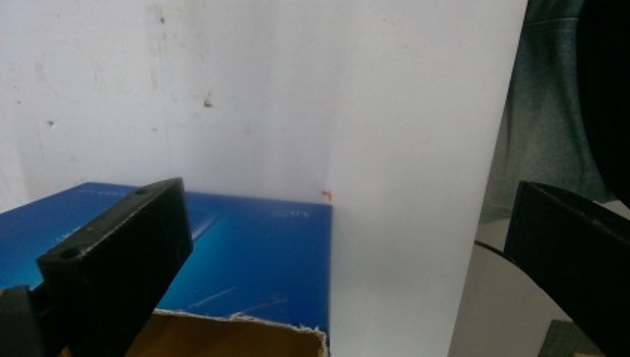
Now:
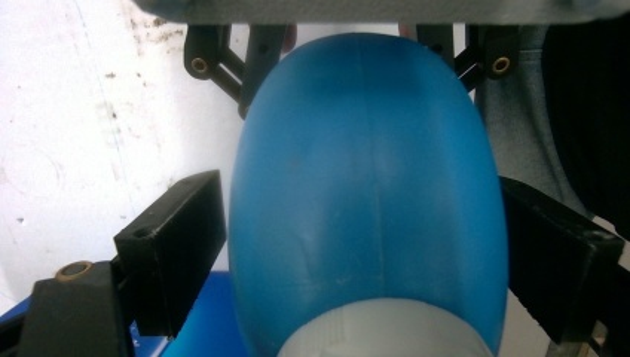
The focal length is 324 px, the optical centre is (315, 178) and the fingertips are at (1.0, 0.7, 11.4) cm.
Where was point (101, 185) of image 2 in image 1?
[138, 93]
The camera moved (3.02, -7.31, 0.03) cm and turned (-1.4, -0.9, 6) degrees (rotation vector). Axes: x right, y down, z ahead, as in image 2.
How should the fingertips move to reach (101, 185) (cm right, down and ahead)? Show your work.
Match in image 1: (138, 93)
Lens distortion: small
Corrected for the turn = (138, 93) rotated by (1.4, 0.9, -6) degrees = (135, 104)
Shift in y = 104 − 185 = -81 px
Pixels from centre = 104 − 178 = -74 px
Depth = (focal length × move down − pixels from centre × move ahead) / shift = (324 × (-7.31) − (-74) × 0.03) / (-81) = (-2368.44 − (-2.22)) / (-81) = -2366.22 / (-81) = 29.2 cm
Right of the camera ≈ -19.4 cm
Down from the camera ≈ 0.6 cm
From the fingertips = (right, down, depth) − fingertips = (-19.4, 0.6, 29.2) − (1.0, 0.7, 11.4) = (-20.4, -0.1, 17.8) cm
Between the fingers? no
